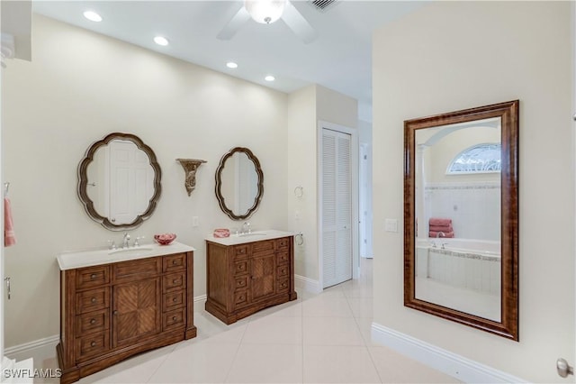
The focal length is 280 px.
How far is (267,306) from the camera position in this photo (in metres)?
3.42

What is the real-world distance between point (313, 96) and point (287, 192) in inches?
59.0

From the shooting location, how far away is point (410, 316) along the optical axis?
7.85ft

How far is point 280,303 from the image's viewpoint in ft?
11.6

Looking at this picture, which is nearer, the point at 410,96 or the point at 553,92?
the point at 553,92

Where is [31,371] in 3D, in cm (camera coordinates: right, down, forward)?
(-109, 76, 117)

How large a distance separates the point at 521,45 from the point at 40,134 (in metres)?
3.79

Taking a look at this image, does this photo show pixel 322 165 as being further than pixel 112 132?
Yes

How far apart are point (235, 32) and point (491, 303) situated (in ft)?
9.26

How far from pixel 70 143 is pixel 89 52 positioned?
0.91 m

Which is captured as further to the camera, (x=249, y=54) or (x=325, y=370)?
(x=249, y=54)

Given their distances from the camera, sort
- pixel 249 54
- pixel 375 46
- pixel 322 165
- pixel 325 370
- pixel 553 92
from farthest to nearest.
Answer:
pixel 322 165
pixel 249 54
pixel 375 46
pixel 325 370
pixel 553 92

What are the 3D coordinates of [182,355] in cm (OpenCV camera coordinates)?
(-93, 144, 244)

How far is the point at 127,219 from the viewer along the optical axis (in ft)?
9.39

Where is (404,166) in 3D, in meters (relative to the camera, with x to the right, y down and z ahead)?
(1.02, -0.22, 2.41)

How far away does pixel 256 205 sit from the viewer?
3.95 m

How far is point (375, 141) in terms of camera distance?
2652 millimetres

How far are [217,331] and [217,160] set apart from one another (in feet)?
6.54

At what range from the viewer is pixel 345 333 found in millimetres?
2809

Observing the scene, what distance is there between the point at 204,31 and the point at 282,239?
249 cm

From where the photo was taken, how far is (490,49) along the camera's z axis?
1.97 metres

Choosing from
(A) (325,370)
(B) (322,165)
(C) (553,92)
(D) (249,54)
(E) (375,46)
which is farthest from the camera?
(B) (322,165)

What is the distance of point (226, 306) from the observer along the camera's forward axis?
3061mm
